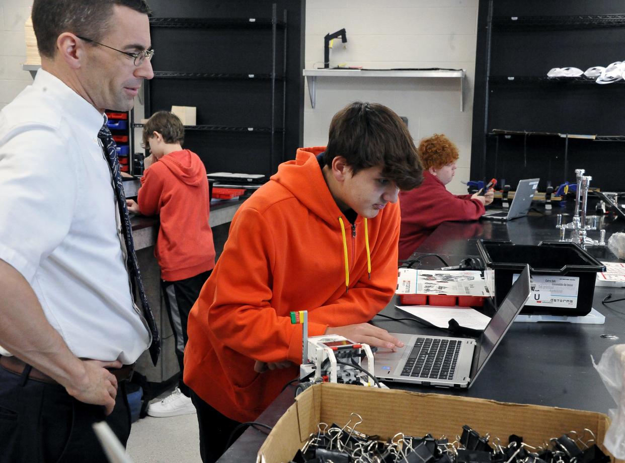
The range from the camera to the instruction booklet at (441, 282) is 8.7 feet.
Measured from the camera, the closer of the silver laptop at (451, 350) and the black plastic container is the silver laptop.
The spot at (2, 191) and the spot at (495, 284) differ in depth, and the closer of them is the spot at (2, 191).
